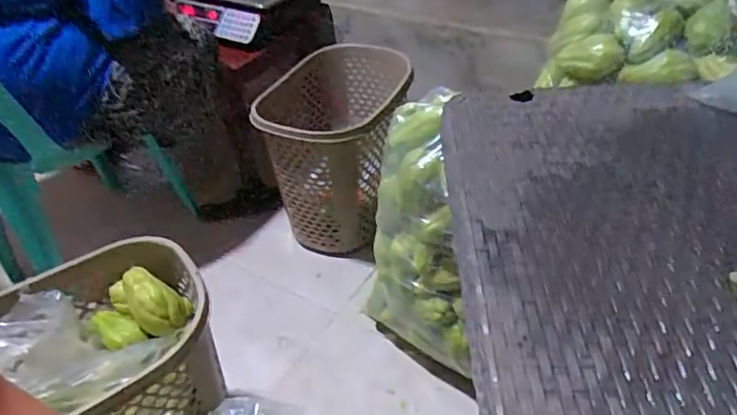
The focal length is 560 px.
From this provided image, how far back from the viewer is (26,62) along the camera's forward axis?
104.0cm

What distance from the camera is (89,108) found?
1126 mm

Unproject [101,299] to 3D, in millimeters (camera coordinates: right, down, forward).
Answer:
(-465, 159, 974)

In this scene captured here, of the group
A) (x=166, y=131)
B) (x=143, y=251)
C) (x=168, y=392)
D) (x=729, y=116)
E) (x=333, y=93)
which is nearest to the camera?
(x=729, y=116)

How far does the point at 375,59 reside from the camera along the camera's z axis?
1419mm

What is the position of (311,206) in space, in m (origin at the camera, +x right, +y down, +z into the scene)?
(-0.136, -0.003, 1.341)

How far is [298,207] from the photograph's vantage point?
4.441 feet

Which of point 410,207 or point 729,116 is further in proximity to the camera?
point 410,207

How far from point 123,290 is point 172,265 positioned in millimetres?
92

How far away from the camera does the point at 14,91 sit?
40.94 inches

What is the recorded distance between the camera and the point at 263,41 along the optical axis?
4.575 feet

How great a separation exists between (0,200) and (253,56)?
0.643 meters

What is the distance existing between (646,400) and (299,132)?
926mm

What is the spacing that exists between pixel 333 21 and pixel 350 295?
77.1 centimetres

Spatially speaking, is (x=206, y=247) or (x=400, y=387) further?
(x=206, y=247)

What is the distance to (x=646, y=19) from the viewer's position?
3.361 ft

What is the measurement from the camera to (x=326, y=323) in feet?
4.201

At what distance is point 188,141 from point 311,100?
378 millimetres

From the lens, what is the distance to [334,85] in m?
1.505

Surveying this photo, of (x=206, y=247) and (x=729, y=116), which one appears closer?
(x=729, y=116)

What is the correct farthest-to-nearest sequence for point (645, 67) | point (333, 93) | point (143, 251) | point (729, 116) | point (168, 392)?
point (333, 93), point (645, 67), point (143, 251), point (168, 392), point (729, 116)

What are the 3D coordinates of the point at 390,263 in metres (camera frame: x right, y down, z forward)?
(0.041, 0.106, 1.065)

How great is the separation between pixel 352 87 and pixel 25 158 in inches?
30.53
